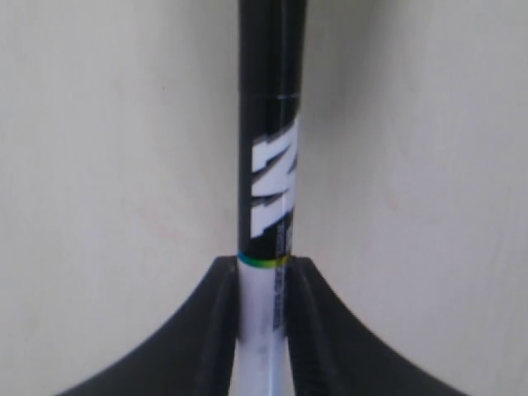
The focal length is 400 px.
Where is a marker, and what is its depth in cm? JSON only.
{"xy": [270, 24], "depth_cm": 7.9}
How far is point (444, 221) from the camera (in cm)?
15.6
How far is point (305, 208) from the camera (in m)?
0.16
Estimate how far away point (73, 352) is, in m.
0.20
